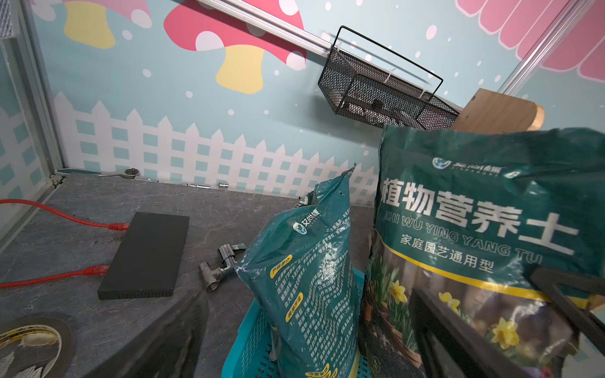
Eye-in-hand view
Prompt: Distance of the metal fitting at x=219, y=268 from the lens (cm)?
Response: I'd say 42.3 cm.

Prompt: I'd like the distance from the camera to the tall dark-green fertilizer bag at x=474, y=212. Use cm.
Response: The camera is 21.9 cm from the tall dark-green fertilizer bag at x=474, y=212.

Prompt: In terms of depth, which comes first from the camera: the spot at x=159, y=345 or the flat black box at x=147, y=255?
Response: The spot at x=159, y=345 is nearer the lens.

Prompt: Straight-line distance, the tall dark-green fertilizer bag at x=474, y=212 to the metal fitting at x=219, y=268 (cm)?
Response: My estimate is 42.3 cm.

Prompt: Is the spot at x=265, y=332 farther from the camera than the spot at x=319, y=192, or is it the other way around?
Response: The more distant is the spot at x=265, y=332.

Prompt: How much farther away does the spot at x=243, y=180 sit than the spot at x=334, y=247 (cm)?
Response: The gap is 41.2 cm.

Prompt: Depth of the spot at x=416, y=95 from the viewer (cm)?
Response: Its depth is about 61.9 cm.

